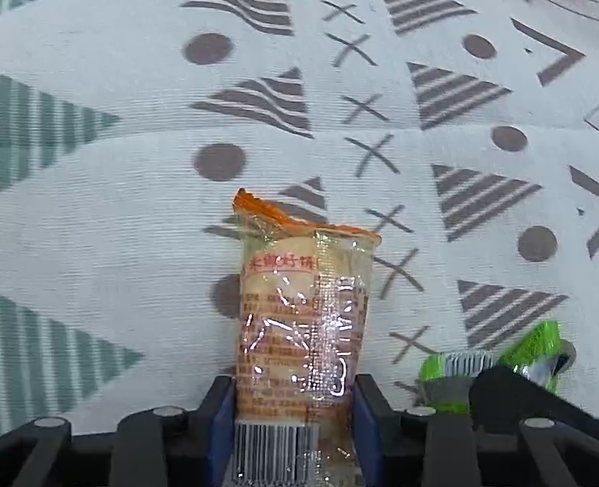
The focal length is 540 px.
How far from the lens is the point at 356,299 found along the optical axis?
15.0 cm

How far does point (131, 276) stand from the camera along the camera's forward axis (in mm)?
169

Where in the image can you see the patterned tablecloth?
[83,210]

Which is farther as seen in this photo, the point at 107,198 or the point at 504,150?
the point at 504,150

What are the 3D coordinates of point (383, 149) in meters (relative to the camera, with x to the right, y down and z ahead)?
(0.032, -0.036, 0.204)

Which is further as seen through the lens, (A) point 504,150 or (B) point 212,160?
(A) point 504,150

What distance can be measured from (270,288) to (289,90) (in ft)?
0.290

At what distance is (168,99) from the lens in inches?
7.39

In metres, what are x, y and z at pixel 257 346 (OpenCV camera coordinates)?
(-0.011, 0.027, 0.142)

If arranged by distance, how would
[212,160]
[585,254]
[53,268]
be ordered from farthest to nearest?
[585,254]
[212,160]
[53,268]

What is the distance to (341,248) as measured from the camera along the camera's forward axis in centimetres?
15.4

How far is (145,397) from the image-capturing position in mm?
160

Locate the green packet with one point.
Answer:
(490, 363)

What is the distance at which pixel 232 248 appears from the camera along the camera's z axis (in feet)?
0.590

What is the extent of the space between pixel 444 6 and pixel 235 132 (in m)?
0.121

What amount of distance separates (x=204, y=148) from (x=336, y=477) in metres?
0.117

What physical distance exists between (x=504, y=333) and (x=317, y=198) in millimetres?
87

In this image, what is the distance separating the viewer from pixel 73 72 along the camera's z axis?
0.598 feet

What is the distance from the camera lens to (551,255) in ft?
0.673
